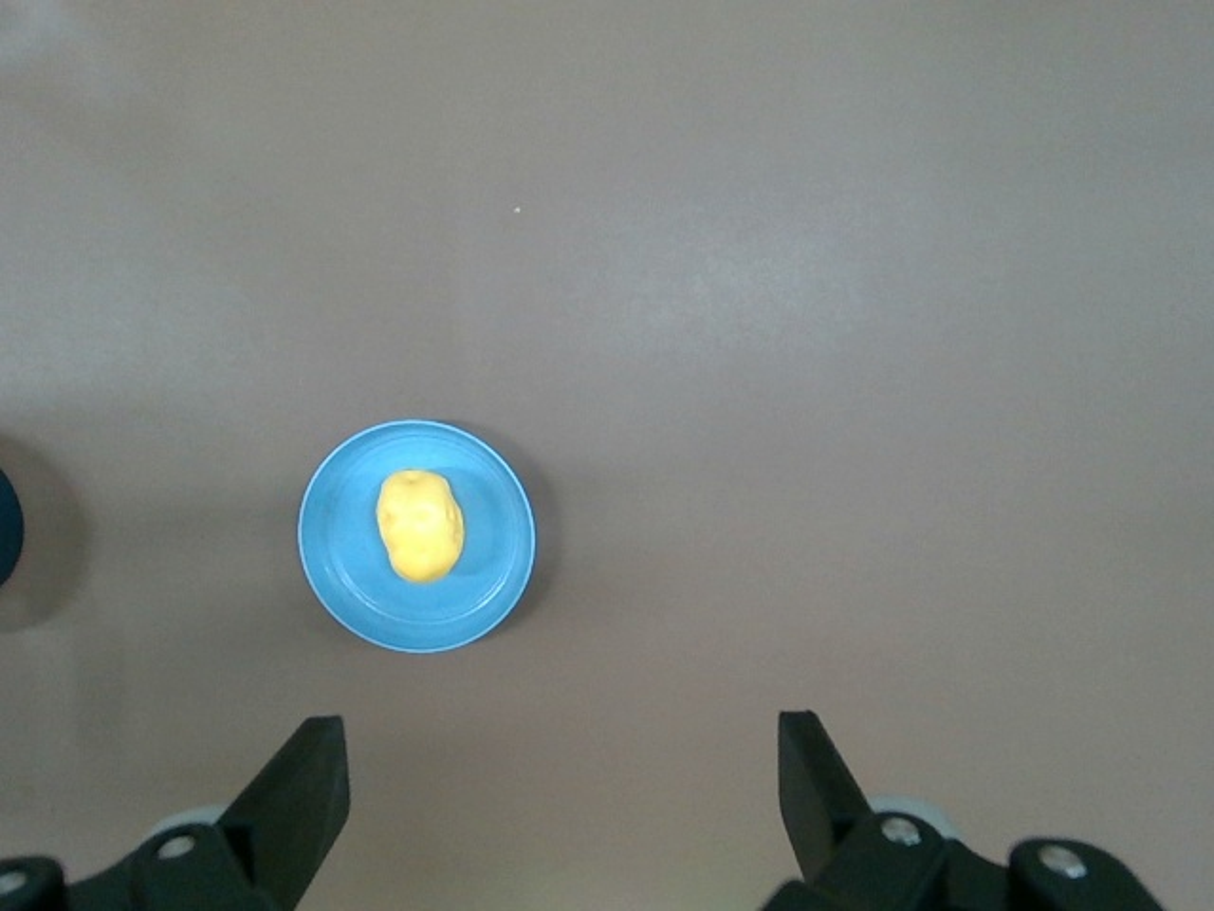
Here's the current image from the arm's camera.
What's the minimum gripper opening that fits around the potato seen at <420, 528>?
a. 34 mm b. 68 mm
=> b. 68 mm
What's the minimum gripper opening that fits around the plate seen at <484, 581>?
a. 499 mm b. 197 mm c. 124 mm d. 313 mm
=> b. 197 mm
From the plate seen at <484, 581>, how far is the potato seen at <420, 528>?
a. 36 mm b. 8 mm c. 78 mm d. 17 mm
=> c. 78 mm
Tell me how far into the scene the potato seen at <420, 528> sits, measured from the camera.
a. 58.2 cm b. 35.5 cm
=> a. 58.2 cm
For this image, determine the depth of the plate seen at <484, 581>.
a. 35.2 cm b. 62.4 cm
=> b. 62.4 cm
